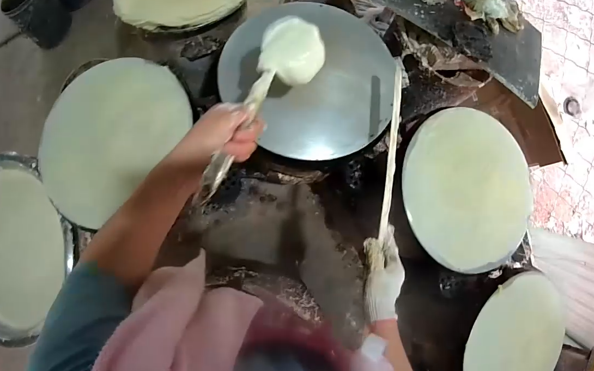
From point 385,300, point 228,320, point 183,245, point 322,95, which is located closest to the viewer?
point 228,320

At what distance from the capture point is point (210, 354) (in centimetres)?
23.6

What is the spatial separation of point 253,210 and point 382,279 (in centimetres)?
90.0

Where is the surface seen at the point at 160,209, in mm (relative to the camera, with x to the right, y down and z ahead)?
(-166, 27, 382)

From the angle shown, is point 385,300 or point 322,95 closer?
point 385,300

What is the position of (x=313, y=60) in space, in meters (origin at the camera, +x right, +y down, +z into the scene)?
(0.025, -0.194, 0.496)

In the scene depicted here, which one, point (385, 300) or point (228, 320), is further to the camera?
point (385, 300)

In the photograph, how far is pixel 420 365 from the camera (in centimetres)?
90.6

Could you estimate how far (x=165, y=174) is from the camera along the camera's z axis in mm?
373

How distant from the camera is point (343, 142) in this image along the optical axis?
2.215ft

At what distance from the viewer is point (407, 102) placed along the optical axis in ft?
3.366

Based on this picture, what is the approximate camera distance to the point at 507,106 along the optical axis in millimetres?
1404

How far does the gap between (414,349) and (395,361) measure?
539mm

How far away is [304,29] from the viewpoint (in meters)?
0.486

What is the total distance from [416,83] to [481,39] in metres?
0.253

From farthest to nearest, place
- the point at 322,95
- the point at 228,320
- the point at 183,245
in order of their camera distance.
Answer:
1. the point at 183,245
2. the point at 322,95
3. the point at 228,320

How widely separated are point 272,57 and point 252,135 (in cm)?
14.8

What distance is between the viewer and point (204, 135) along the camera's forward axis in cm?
38.0

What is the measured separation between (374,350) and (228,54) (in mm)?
621

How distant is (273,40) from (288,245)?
3.327 ft

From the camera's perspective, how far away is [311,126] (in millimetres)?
672

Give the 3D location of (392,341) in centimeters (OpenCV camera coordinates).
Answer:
(16.0, 25.7, 49.7)
